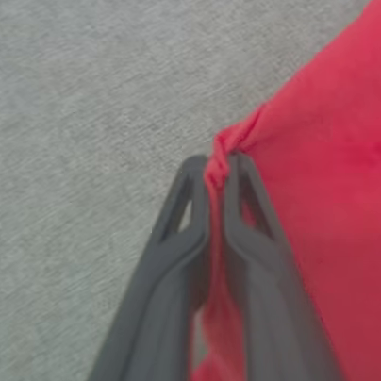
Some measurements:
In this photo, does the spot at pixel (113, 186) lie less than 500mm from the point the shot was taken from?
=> yes
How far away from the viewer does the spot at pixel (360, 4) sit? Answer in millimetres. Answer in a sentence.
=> From the lens, the spot at pixel (360, 4) is about 192mm away.
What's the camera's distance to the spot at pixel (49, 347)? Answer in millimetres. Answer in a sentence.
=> The distance between the lens and the spot at pixel (49, 347) is 181mm.
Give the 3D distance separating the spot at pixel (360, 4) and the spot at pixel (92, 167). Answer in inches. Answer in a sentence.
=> A string stretched from the spot at pixel (360, 4) to the spot at pixel (92, 167) would measure 5.4in.
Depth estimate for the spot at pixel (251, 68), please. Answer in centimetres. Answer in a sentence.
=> The distance from the camera to the spot at pixel (251, 68) is 19.4cm.
